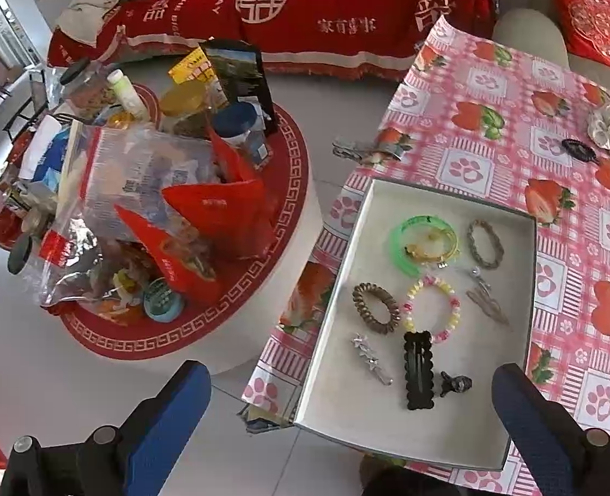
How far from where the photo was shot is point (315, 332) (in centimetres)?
34.9

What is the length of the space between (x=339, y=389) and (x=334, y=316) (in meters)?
0.077

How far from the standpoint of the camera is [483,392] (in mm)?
287

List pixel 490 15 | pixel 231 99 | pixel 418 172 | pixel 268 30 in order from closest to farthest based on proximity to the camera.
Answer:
pixel 418 172 → pixel 231 99 → pixel 490 15 → pixel 268 30

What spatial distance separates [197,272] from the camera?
1.772 feet

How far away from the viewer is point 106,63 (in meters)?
1.759

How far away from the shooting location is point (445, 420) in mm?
283

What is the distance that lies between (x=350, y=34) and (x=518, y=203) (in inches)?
40.45

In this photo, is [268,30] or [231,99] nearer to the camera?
[231,99]

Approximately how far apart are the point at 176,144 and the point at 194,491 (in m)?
0.909

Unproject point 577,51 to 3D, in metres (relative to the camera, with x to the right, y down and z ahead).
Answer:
(0.852, -0.676, 0.686)

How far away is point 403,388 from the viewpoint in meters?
0.306

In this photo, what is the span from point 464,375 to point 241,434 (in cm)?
72.0

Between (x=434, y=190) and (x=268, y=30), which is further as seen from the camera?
(x=268, y=30)

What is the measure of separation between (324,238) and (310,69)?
3.811ft

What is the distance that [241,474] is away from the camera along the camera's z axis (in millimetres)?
759

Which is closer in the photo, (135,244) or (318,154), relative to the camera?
(135,244)

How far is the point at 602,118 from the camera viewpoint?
15.41 inches

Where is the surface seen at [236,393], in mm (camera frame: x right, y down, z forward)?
(-199, 399, 862)

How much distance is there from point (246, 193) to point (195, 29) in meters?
1.357

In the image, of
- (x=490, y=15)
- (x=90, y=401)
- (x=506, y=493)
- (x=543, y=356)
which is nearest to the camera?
(x=506, y=493)

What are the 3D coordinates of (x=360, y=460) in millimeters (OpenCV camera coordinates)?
(128, 543, 730)

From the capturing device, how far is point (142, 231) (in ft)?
1.514
